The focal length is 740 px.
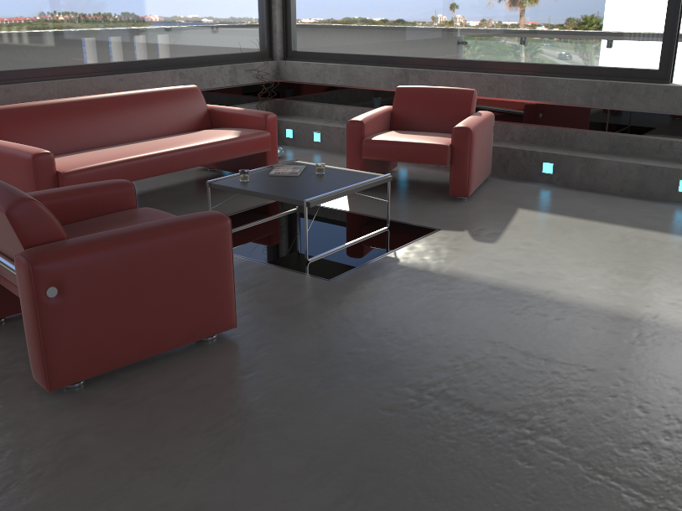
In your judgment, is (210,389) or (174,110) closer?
(210,389)

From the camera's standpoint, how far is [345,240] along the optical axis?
5.53 m

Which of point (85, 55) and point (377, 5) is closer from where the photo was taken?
point (85, 55)

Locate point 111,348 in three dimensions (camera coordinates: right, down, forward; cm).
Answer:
(-106, 43, 345)

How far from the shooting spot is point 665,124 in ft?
22.4

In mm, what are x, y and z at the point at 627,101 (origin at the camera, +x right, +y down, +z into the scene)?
(2700, -1448, 6982)

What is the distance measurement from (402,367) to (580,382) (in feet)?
2.75

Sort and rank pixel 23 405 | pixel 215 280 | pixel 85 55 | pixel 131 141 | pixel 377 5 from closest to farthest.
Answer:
1. pixel 23 405
2. pixel 215 280
3. pixel 131 141
4. pixel 85 55
5. pixel 377 5

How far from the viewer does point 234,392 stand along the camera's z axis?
11.1 ft

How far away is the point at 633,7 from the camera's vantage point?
6.91 metres

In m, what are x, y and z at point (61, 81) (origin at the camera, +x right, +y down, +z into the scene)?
(-2.65, -1.65, 7.10)

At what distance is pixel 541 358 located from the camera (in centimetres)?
370

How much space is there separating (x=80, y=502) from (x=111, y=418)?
563 mm

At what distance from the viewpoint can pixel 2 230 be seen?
11.1 feet

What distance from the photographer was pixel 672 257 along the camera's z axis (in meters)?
5.15

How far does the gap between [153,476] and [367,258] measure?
2.65 m

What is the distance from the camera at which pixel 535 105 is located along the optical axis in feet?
24.7

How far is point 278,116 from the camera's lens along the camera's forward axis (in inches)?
372

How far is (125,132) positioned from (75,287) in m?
3.75

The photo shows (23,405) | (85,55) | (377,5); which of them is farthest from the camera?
(377,5)

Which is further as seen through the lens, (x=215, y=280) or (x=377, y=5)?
(x=377, y=5)

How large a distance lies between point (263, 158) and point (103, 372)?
4062 millimetres

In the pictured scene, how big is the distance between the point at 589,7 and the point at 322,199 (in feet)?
12.7
